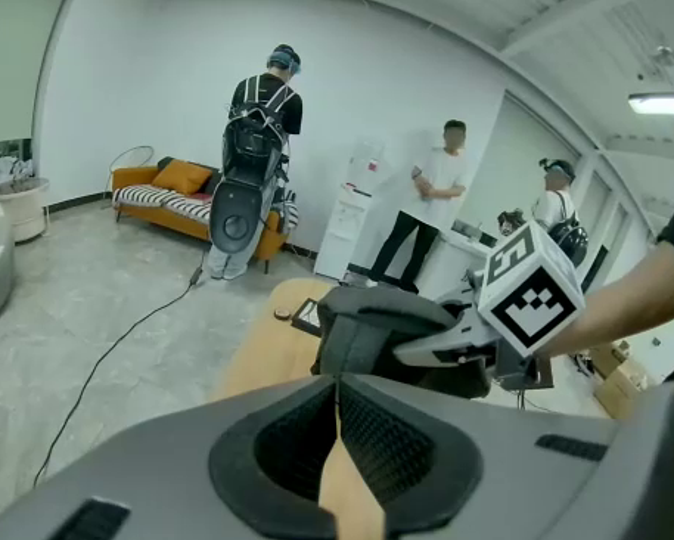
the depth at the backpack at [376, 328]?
About 0.242 m.

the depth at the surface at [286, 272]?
About 1.893 m.

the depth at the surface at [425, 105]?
About 1.720 m.

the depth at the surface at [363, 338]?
About 0.244 m.

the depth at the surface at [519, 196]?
About 2.044 m.

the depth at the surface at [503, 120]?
About 1.750 m.

